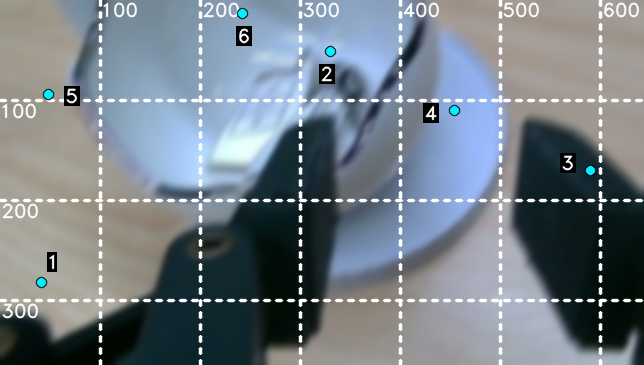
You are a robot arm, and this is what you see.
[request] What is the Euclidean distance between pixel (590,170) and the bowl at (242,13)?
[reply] Looks like 200 mm.
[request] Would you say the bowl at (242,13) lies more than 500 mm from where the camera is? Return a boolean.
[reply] false
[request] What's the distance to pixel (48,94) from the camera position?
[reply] It's about 336 mm away.
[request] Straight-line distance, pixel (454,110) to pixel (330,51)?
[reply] Around 67 mm.
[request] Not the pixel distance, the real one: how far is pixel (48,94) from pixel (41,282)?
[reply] roughly 132 mm
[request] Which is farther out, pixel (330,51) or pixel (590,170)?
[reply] It's pixel (330,51).
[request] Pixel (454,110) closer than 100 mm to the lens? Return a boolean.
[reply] false
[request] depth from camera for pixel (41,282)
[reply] The depth is 259 mm.
